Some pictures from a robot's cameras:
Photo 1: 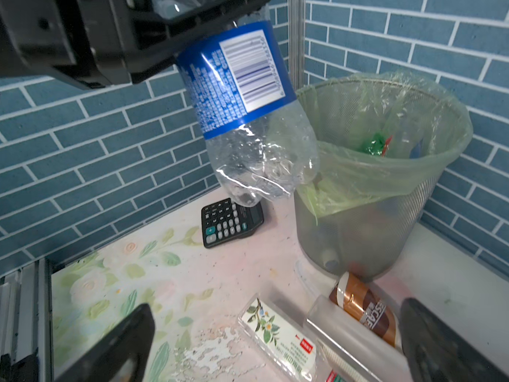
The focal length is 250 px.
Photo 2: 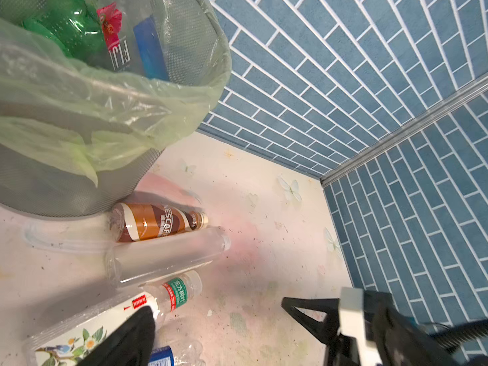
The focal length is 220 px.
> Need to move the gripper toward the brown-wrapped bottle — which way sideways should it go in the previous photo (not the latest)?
right
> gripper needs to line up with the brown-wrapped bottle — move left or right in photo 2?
left
